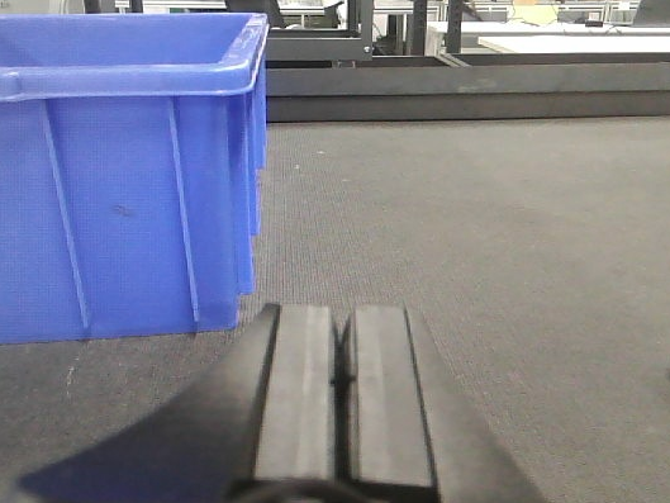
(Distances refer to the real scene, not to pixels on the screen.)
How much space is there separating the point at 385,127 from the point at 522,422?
0.63 metres

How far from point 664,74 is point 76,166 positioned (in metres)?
0.93

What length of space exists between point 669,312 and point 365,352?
0.41m

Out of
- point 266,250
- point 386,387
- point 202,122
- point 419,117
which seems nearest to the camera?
point 386,387

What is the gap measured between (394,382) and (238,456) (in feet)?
0.10

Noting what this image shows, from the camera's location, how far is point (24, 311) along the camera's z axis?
37.7 cm

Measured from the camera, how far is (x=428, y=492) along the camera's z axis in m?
0.07

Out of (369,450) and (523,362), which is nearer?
(369,450)

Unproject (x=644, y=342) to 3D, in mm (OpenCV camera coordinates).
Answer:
(193, 57, 401)

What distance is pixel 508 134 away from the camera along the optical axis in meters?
0.88

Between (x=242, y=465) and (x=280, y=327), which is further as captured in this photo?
(x=280, y=327)

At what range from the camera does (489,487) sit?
0.07m

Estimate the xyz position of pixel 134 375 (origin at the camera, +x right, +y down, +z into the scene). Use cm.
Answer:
(-11.3, 7.0, 35.8)

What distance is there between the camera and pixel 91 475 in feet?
0.21

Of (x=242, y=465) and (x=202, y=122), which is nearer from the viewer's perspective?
(x=242, y=465)

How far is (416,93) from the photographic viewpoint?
936mm

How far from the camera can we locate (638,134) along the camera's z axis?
0.88m

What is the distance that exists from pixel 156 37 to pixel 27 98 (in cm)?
42.5

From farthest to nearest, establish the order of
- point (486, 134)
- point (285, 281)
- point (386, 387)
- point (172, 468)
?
point (486, 134), point (285, 281), point (386, 387), point (172, 468)

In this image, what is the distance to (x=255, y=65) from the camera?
38.9 centimetres

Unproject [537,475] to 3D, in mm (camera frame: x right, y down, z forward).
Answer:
(93, 102, 297)

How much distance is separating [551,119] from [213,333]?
74.0cm

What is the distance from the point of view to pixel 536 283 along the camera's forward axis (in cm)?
47.2
